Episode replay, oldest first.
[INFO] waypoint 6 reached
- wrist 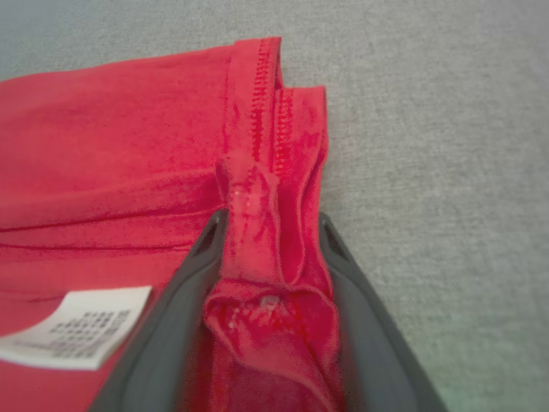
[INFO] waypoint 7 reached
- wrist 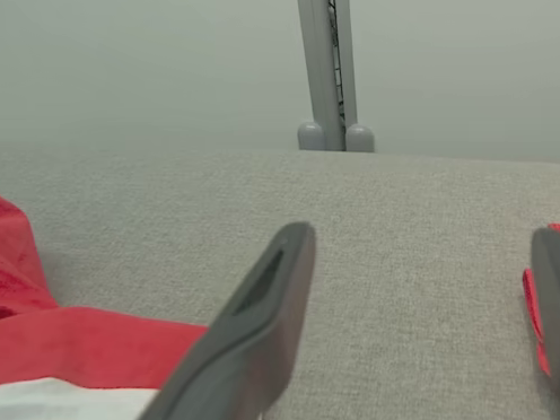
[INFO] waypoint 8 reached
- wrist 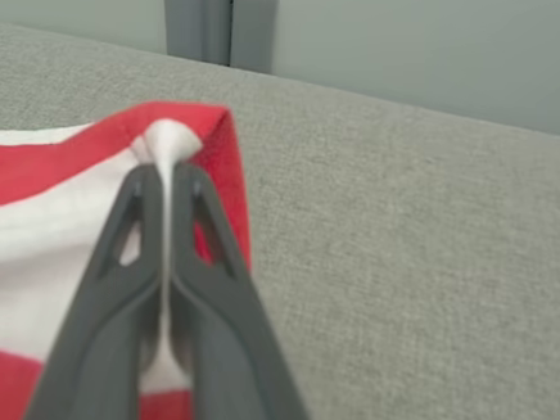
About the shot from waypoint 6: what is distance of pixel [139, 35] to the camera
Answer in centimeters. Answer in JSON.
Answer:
{"result_cm": 13.7}
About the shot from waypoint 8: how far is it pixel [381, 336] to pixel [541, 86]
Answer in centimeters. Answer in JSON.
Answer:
{"result_cm": 43.3}
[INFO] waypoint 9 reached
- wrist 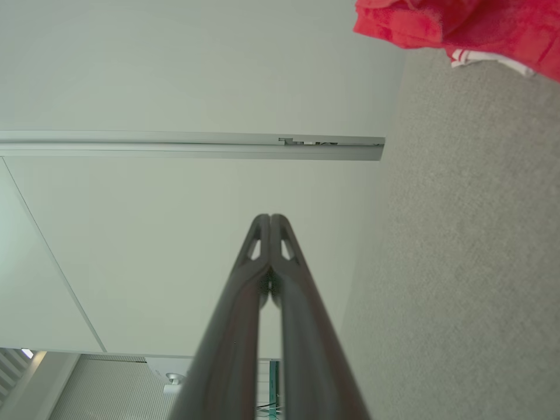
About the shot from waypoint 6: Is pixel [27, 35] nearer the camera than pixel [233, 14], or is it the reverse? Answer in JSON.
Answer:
{"result": "pixel [233, 14]"}
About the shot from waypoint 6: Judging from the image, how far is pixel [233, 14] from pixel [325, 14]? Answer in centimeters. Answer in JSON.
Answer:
{"result_cm": 4.5}
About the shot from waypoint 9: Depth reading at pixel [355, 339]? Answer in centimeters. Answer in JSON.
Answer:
{"result_cm": 48.0}
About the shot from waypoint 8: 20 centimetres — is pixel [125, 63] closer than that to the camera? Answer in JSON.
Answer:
{"result": false}
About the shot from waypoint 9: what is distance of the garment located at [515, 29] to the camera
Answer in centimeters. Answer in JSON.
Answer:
{"result_cm": 10.5}
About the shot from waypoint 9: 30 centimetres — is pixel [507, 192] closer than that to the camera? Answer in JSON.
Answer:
{"result": true}
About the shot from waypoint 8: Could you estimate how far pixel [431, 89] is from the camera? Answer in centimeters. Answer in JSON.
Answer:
{"result_cm": 59.7}
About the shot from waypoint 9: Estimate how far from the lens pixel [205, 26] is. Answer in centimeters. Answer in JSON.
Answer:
{"result_cm": 55.2}
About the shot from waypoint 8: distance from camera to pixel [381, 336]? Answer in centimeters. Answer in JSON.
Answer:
{"result_cm": 20.7}
